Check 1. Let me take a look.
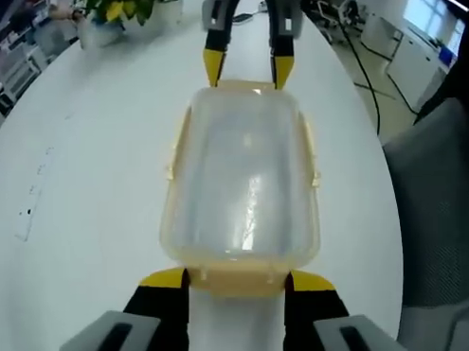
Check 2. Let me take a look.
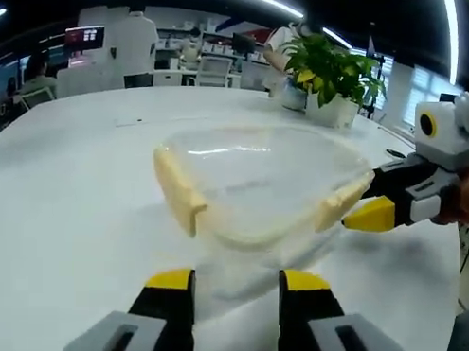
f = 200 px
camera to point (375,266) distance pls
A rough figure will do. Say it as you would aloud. one hundred forty-four millimetres
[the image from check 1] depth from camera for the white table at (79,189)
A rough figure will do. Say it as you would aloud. two hundred twenty-six millimetres
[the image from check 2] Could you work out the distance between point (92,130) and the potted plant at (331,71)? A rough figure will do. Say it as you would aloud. six hundred fifty-eight millimetres
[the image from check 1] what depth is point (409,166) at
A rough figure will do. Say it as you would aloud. two hundred thirty-three millimetres
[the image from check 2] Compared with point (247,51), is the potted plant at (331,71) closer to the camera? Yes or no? yes
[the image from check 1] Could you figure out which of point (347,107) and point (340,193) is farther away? point (347,107)
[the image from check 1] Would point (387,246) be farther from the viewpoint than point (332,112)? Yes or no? no
